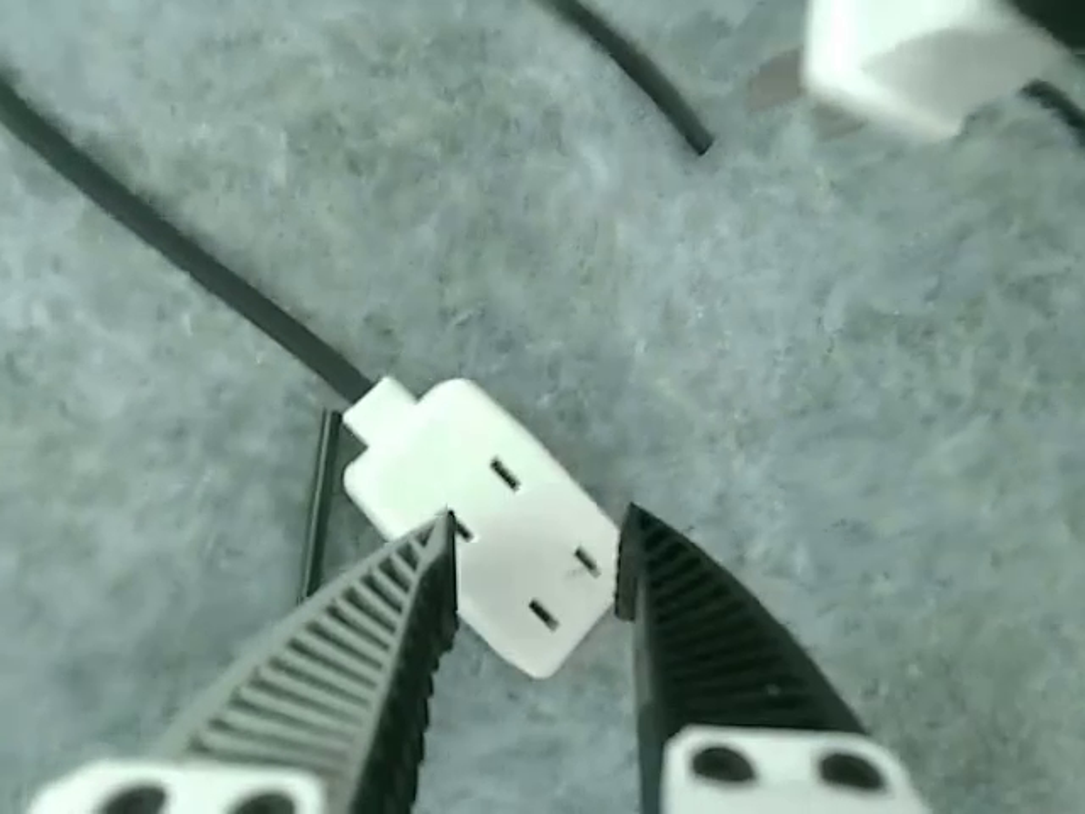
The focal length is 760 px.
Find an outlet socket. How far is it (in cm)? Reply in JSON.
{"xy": [460, 457], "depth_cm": 13.2}
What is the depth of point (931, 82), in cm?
9.0
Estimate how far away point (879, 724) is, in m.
0.178
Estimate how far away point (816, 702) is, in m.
0.081
